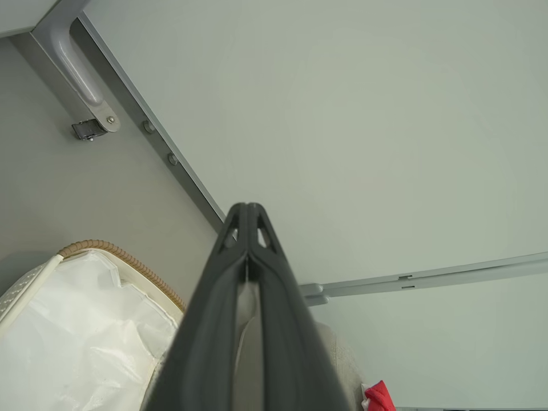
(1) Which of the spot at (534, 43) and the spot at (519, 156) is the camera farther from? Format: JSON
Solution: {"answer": "spot at (519, 156)"}
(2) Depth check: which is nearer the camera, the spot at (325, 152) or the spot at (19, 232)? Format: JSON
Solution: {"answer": "spot at (19, 232)"}
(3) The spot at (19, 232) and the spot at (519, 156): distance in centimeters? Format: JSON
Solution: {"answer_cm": 89}
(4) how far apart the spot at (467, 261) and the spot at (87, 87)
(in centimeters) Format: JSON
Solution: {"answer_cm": 96}
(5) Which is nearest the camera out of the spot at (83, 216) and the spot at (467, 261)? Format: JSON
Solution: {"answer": "spot at (83, 216)"}
